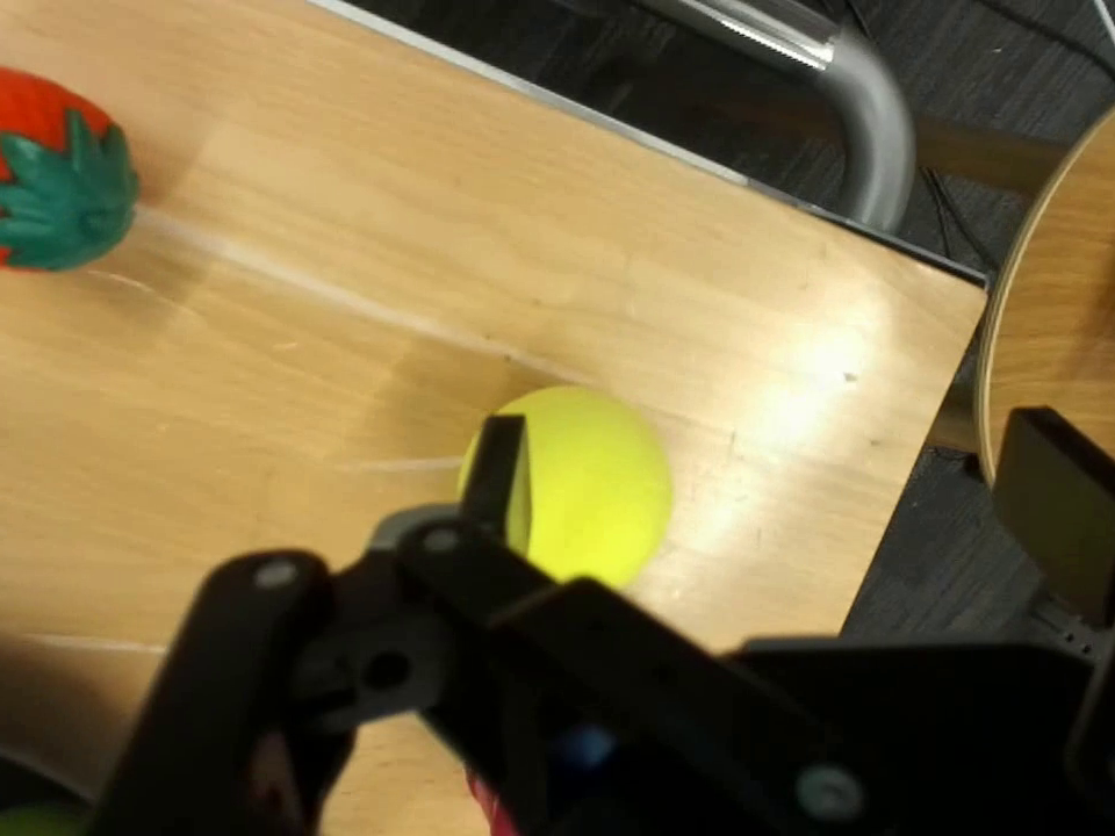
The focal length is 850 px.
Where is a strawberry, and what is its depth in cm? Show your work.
Position in the image: (6, 170)
Edges: (17, 71), (17, 268)
Size in pixels = 268 − 71 = 197 px
Physical size ≈ 4.1 cm
Distance from the camera = focal length × physical size / size in pixels = 850 × 4.1 / 197 = 17.7 cm
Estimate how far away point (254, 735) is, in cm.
7.9
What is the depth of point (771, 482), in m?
0.29
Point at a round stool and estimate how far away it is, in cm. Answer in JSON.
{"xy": [1038, 303], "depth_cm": 40.5}
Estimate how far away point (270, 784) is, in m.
0.08
